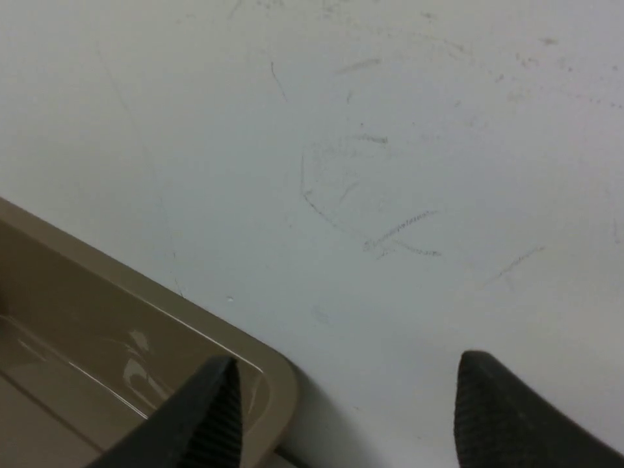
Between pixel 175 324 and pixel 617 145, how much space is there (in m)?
0.246

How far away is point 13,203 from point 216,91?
9.80 inches

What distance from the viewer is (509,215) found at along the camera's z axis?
0.181 metres

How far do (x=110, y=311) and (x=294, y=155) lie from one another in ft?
0.653

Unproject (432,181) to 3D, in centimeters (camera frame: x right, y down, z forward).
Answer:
(3.9, -1.7, 19.1)

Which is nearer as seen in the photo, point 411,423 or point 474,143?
point 474,143

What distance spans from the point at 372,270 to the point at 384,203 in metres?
0.034

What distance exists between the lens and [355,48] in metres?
0.181

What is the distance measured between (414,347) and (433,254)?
53mm

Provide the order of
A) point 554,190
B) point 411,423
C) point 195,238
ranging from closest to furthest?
point 554,190
point 411,423
point 195,238

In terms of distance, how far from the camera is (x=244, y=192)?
0.829 feet

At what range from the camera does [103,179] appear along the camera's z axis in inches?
12.52

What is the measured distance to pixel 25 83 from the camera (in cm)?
30.9

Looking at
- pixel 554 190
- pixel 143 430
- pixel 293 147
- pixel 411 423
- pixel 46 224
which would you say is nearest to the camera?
pixel 143 430

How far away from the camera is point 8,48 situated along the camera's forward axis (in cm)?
30.0

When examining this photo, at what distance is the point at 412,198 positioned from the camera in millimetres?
200

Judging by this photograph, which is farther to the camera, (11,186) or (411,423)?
(11,186)

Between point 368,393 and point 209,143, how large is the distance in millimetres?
139

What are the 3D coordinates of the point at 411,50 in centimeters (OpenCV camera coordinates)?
(2.8, -5.3, 17.0)

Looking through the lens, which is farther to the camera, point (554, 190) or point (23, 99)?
point (23, 99)

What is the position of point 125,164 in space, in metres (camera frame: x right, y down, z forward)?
(-0.092, -0.035, 0.296)

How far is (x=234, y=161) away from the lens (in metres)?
0.245

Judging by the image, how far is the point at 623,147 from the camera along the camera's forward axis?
15.0 centimetres
